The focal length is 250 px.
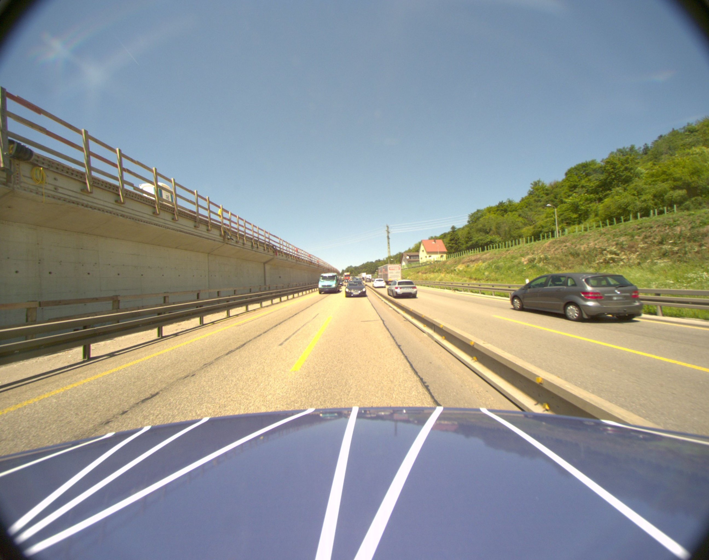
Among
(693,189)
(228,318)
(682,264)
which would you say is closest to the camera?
(228,318)

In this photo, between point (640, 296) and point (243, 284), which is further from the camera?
point (243, 284)

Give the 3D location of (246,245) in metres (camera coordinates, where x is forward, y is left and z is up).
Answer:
(19.54, 8.56, 2.93)

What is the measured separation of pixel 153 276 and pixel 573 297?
17.0 meters

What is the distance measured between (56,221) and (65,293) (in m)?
2.37

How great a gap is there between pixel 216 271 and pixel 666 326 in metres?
20.6

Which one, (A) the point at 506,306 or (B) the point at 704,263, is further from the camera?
(B) the point at 704,263

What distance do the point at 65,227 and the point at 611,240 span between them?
123ft

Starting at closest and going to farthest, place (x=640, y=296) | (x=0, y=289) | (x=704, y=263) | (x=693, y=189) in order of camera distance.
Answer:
(x=640, y=296), (x=0, y=289), (x=704, y=263), (x=693, y=189)

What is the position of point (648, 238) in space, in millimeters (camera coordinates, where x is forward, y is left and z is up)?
(20802, -24480, 3715)

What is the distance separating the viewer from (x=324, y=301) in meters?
18.7

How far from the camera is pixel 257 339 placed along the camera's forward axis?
24.1ft

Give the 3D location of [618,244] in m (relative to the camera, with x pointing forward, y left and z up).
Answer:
(22.30, -23.52, 3.45)

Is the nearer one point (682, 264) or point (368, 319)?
point (368, 319)

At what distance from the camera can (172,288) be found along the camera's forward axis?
13032 millimetres

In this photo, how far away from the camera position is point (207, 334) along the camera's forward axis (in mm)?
8321

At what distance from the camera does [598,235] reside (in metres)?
26.1

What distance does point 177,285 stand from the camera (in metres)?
13.4

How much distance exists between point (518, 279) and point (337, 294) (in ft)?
68.5

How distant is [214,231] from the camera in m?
15.2

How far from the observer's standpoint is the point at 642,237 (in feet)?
70.0

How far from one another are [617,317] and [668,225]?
24.2m

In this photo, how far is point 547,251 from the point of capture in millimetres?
30209
